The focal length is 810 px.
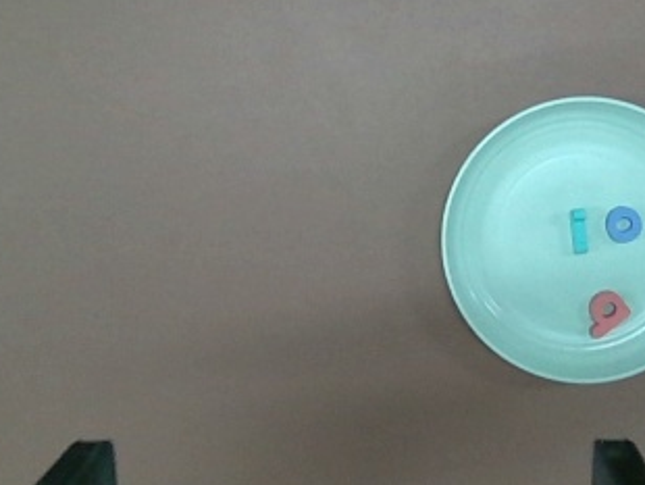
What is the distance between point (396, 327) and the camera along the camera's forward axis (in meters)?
0.589

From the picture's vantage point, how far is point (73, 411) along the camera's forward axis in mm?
627

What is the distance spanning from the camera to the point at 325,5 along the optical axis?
566mm

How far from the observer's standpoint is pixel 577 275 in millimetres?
562

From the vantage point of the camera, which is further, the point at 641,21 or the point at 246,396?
the point at 246,396

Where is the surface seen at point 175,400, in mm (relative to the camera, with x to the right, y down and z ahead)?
(-105, 113, 616)

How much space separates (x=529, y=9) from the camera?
1.798 ft

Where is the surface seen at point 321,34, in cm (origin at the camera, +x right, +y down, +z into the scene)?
(-0.1, -14.9, 56.9)

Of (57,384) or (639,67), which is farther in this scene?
(57,384)

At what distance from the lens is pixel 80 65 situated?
59.3cm

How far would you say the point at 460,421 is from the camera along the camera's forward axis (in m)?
0.592

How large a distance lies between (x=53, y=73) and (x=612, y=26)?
0.405 m

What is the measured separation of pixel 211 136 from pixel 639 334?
0.336 meters

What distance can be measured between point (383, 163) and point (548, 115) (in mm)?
121

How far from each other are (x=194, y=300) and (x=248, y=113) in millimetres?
141

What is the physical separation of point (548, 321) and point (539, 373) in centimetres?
3.7

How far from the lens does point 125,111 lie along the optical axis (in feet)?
1.947

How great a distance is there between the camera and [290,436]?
60.9cm

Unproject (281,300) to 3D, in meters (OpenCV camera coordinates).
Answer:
(-0.028, 0.041, 0.597)

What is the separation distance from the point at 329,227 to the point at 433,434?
167 millimetres
